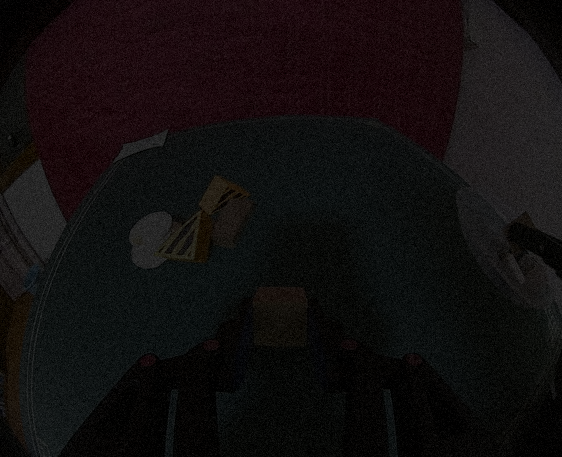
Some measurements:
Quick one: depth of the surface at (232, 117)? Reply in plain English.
About 0.523 m.
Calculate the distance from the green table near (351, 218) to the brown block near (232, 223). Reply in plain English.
It's about 0.127 m.
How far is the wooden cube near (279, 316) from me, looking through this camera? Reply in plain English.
Around 0.114 m.
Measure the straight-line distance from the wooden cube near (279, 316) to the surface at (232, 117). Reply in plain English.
They're about 0.593 m apart.
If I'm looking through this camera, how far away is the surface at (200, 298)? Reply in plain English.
Roughly 0.163 m.
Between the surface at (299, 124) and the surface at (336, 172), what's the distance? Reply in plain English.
roughly 0.250 m
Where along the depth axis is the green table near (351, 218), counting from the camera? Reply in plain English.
That's 0.230 m.
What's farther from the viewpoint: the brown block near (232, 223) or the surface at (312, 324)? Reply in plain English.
The brown block near (232, 223) is the more distant one.
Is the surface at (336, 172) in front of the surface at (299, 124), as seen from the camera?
yes
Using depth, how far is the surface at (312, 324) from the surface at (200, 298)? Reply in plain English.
Around 0.102 m, point to point.
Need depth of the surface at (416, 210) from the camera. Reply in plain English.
Maybe 0.245 m.
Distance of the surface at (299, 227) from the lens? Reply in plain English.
0.219 m or so.
